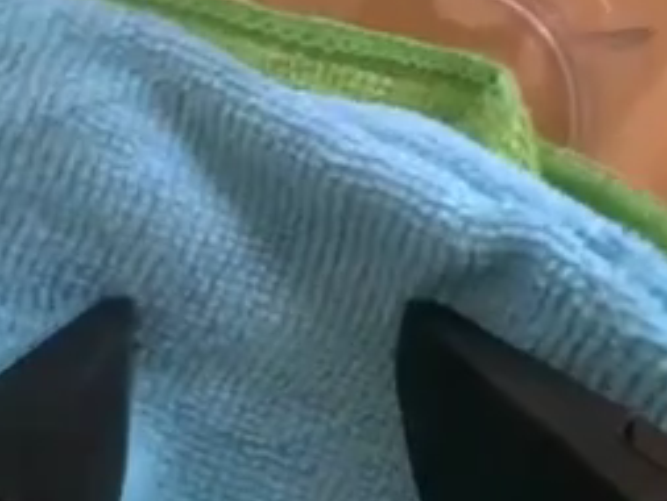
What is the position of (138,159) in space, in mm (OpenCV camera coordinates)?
(-24, -11, 103)

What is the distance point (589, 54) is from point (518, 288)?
58 mm

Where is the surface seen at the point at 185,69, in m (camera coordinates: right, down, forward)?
(-0.018, -0.022, 0.103)

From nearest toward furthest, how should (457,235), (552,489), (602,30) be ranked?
1. (552,489)
2. (457,235)
3. (602,30)

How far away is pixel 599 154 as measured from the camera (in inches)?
5.76

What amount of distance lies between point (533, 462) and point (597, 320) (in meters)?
0.029

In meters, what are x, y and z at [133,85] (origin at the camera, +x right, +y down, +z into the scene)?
(-0.025, -0.021, 0.103)

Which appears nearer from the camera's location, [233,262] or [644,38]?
[233,262]

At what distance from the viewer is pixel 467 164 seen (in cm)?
10.4

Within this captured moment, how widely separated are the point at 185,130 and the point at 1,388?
42mm

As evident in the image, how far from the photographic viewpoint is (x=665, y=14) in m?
0.141

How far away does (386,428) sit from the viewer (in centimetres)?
11.2

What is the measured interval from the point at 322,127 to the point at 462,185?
0.69 inches

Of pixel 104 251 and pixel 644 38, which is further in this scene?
pixel 644 38

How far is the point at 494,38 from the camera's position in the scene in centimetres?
14.1

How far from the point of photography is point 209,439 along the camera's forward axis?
0.363ft

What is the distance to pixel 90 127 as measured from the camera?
102 mm

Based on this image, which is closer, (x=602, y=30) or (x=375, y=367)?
(x=375, y=367)

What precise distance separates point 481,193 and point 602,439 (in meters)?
0.038

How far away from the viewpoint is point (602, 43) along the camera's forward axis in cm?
14.2

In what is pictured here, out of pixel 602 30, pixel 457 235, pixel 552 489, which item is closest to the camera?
pixel 552 489

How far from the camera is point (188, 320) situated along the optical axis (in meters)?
0.107

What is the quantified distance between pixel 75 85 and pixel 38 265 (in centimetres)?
2.3
